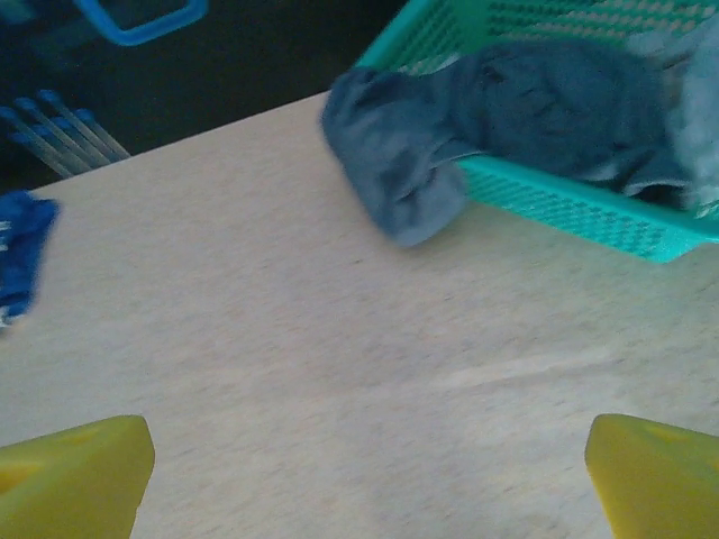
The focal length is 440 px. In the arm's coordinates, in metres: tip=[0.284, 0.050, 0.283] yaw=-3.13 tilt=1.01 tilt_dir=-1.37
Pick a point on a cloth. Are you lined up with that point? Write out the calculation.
Cloth: pixel (565, 107)
Going straight down, the gripper lands at: (477, 500)
Offset right in the image ≈ 0.120 m
Offset up in the image ≈ 0.298 m
Image right, in the arm's axes = (cos(yaw), sin(yaw)) = (cos(-3.13), sin(-3.13)) = (-1.000, -0.012)
Image up, in the arm's axes = (-sin(yaw), cos(yaw)) = (0.012, -1.000)
Move = offset right · image right + offset up · image up = 0.120 · (-1.000, -0.012) + 0.298 · (0.012, -1.000) = (-0.116, -0.299) m
Goal = tip + move = (0.284, 0.050) + (-0.116, -0.299) = (0.168, -0.249) m
Distance to move = √((-0.116)² + (-0.299)²) = 0.321 m
Lined up (within 0.02 m)? 0.321 ≥ 0.02, so no
